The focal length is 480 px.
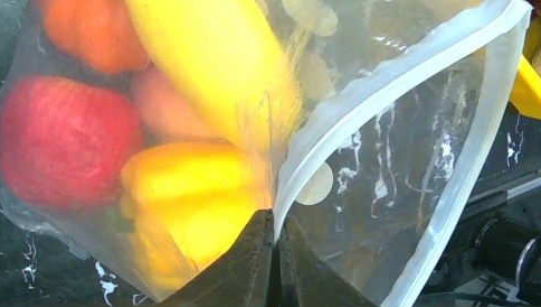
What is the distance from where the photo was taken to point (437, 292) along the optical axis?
1.567 ft

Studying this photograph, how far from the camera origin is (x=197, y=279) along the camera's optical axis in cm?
9.2

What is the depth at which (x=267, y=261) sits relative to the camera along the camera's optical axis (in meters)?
0.104

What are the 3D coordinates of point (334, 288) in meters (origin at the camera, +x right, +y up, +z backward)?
(0.012, -0.024, -0.086)

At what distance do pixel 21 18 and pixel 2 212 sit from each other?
4.76 inches

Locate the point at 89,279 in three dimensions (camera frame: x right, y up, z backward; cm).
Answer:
(-12.7, -8.9, -34.1)

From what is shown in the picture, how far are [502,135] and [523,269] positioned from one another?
0.453 feet

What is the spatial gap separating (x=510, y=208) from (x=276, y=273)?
46.8 cm

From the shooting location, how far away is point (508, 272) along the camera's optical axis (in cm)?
44.6

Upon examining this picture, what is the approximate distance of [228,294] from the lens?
0.083 m

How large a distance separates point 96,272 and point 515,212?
1.377 feet

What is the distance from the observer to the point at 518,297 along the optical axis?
437 mm

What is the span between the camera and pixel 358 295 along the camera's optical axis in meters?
0.081

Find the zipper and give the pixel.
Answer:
(398, 83)

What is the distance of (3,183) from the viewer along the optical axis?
0.912ft
